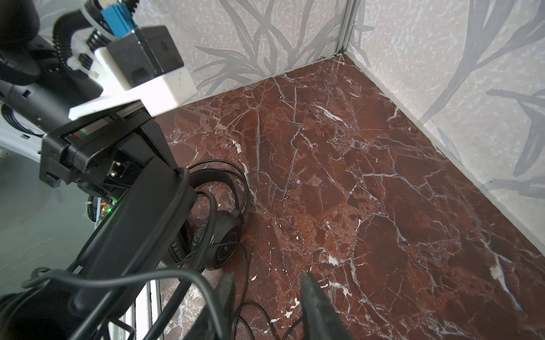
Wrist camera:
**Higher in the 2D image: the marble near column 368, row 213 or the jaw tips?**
the marble near column 368, row 213

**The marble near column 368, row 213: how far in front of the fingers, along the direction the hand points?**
around 27 cm

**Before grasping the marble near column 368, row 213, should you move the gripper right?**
yep

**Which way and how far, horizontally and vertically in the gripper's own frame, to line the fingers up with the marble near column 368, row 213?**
right 23 cm, then down 18 cm

